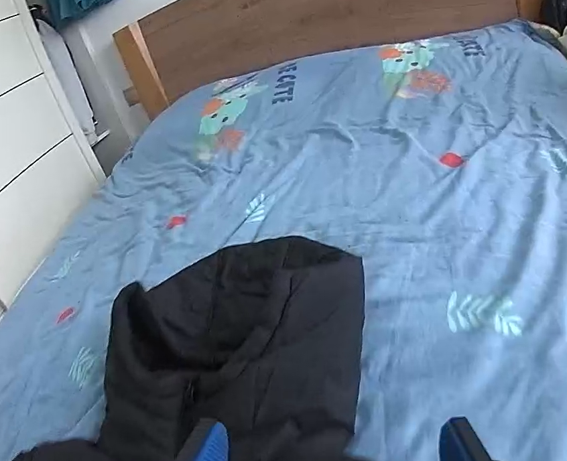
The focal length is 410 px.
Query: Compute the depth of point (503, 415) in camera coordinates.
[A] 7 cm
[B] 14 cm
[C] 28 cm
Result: [C]
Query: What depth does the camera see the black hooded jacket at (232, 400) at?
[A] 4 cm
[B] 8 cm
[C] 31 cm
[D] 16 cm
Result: [C]
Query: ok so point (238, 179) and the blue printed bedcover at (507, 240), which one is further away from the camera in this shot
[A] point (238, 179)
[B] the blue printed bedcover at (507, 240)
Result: [A]
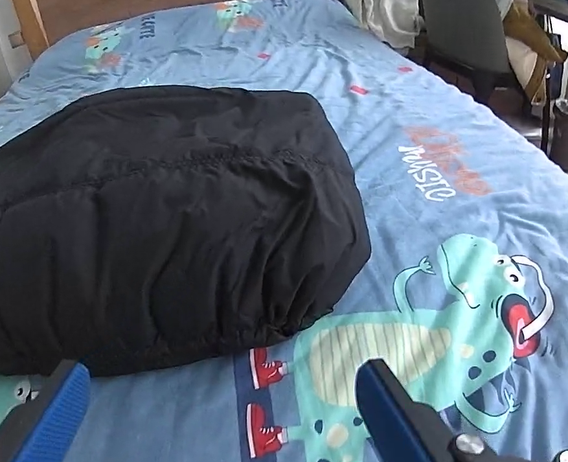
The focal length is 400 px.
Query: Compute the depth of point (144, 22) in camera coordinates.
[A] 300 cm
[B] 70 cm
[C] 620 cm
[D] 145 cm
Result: [D]
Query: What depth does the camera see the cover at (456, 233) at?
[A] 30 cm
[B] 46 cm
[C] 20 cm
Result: [B]
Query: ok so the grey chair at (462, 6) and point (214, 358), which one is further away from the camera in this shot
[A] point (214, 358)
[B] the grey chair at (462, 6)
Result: [B]
